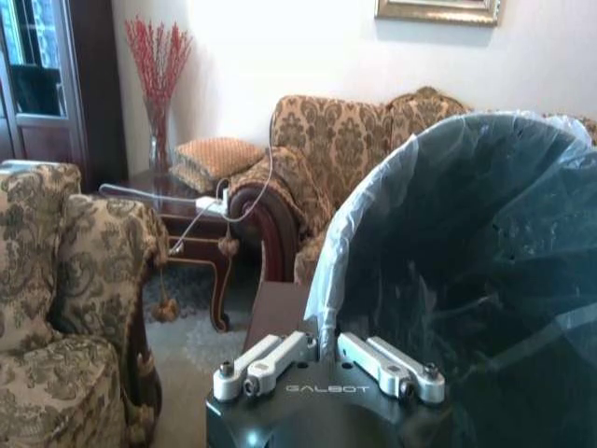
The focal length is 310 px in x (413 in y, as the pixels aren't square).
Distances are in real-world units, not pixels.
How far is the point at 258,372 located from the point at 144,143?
2470mm

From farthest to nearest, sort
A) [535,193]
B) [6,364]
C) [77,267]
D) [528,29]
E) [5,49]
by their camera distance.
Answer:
[528,29]
[5,49]
[77,267]
[6,364]
[535,193]

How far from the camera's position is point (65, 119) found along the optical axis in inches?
72.19

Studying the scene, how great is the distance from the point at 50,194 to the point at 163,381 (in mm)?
760

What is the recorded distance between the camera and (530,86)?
2066mm

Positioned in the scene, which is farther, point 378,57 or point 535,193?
point 378,57

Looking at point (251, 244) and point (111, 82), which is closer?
point (251, 244)

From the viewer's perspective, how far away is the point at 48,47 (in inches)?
70.62

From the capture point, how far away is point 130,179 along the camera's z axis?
191.1cm

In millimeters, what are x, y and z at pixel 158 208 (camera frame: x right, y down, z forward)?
(-757, -74, 1559)

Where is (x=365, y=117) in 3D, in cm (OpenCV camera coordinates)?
(37.9, -51.8, 189.2)

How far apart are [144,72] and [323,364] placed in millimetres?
2237

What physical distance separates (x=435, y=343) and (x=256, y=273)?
129.9cm

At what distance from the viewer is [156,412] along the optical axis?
3.505ft

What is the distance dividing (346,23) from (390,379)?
2213 millimetres

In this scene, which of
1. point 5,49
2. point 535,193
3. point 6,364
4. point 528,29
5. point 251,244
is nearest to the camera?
point 535,193

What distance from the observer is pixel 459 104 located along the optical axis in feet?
6.511

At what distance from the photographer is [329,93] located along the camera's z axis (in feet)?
7.007

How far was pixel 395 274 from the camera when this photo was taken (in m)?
0.286

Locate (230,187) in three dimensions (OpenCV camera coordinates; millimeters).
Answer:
(-355, -147, 1460)

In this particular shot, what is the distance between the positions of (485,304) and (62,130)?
7.681 ft

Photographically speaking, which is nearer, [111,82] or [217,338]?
[217,338]

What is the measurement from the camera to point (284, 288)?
0.988m
